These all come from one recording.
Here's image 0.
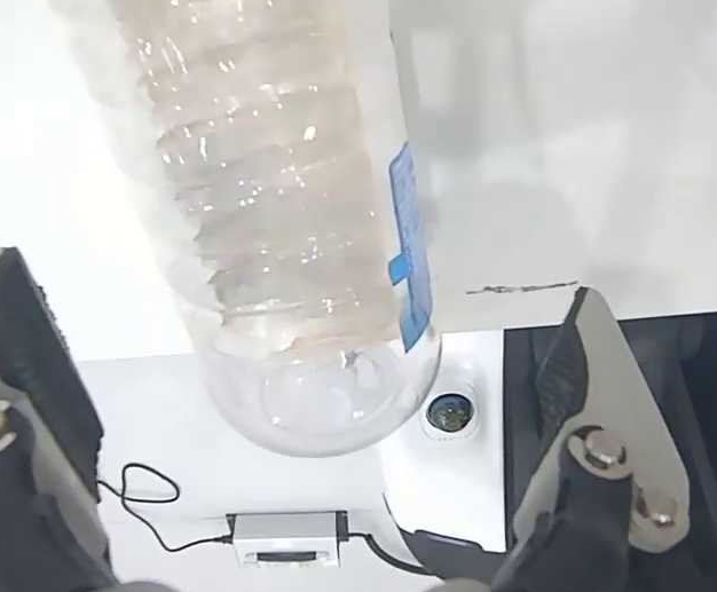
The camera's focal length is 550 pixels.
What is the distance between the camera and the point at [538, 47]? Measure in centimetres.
The range from the camera to the point at [538, 47] is 14cm.

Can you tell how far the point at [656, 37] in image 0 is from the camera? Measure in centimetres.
The z-distance from the camera to the point at [656, 37] in image 0 is 14cm.

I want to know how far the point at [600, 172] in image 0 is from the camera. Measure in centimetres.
The scene depth at the point at [600, 172] in image 0 is 17cm.

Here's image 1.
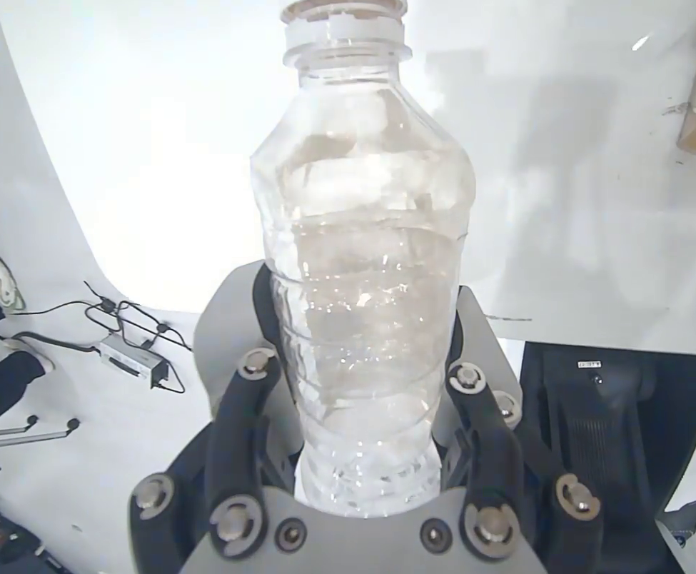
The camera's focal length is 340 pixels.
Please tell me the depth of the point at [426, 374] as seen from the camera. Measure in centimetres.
The estimated depth of the point at [426, 374] from the camera is 10cm.

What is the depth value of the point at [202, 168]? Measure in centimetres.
The point at [202, 168] has a depth from the camera of 25cm.

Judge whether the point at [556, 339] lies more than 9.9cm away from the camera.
Yes

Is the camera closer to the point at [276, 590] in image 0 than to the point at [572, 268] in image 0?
No

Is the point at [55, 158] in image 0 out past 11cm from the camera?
Yes

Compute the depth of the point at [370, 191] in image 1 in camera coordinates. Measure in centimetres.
The point at [370, 191] in image 1 lies at roughly 8cm from the camera.

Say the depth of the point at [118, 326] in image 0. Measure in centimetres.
By my estimate, the point at [118, 326] in image 0 is 19cm from the camera.

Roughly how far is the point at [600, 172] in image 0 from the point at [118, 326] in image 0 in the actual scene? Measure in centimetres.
As the crow flies, the point at [600, 172] in image 0 to the point at [118, 326] in image 0 is 17cm.

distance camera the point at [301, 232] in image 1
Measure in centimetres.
Seen from the camera, the point at [301, 232] in image 1 lies at a depth of 8cm.

